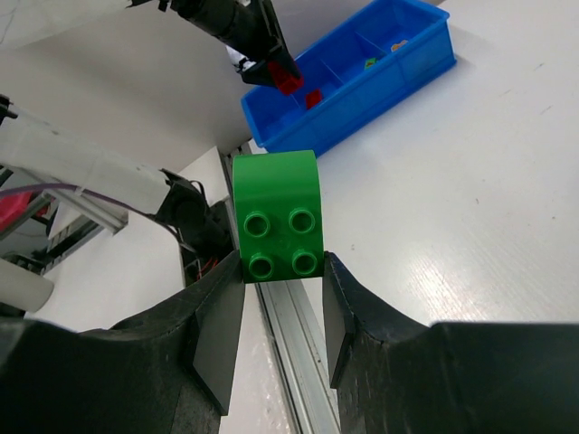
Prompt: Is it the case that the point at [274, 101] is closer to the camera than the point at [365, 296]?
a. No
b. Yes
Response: a

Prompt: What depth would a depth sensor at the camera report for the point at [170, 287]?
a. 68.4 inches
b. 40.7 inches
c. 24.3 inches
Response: c

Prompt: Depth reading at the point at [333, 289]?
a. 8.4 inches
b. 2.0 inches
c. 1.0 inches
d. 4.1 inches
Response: d

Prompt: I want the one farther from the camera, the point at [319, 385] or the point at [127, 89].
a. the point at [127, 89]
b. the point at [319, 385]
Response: a

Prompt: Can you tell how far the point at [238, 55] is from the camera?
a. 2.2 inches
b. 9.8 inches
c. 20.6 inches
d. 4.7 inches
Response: c

